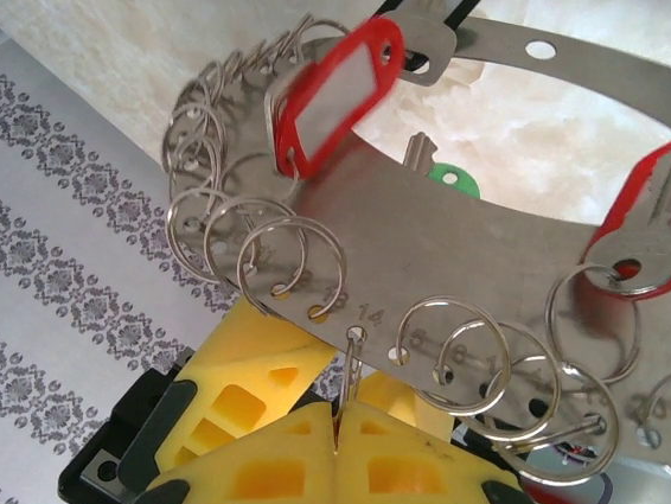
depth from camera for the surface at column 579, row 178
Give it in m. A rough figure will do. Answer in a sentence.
The surface at column 579, row 178 sits 0.21m from the camera.
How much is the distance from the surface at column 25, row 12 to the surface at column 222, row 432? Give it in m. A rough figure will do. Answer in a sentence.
The direct distance between the surface at column 25, row 12 and the surface at column 222, row 432 works out to 0.56m.
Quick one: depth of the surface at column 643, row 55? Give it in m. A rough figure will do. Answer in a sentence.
The surface at column 643, row 55 sits 0.15m from the camera.
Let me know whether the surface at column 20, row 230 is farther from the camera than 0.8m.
No.
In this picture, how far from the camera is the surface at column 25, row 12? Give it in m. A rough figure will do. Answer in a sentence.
The camera sees the surface at column 25, row 12 at a depth of 0.49m.
